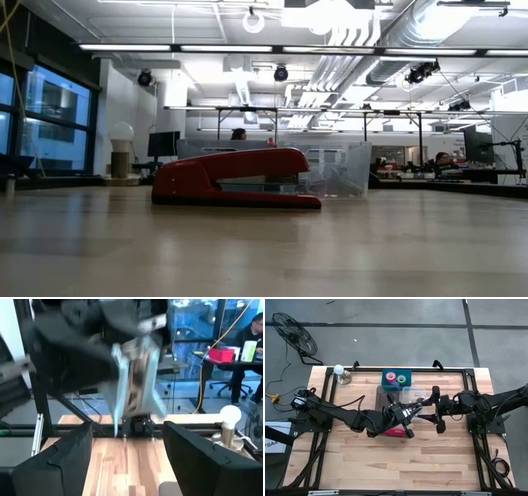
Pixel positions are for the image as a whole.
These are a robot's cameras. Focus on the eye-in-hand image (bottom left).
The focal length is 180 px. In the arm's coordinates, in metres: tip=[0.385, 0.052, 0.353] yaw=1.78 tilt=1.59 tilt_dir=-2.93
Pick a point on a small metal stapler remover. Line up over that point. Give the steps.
Small metal stapler remover: pixel (134, 376)
Going straight down, the gripper lands at: (130, 427)
Gap right in the image ≈ 0.002 m
Gap up in the image ≈ -0.001 m
Image right, in the arm's axes = (cos(yaw), sin(yaw)) = (cos(1.78), sin(1.78)) = (-0.208, 0.978)
Image up, in the arm's axes = (-sin(yaw), cos(yaw)) = (-0.978, -0.208)
Move = gap right × image right + gap up × image up = 0.002 × (-0.208, 0.978) + (-0.001) × (-0.978, -0.208) = (0.001, 0.002) m
New position = tip + move = (0.385, 0.052) + (0.001, 0.002) = (0.386, 0.054) m
Length of the move = √(0.001² + 0.002²) = 0.002 m
Lined up already (within 0.02 m)? 0.002 < 0.02, so yes
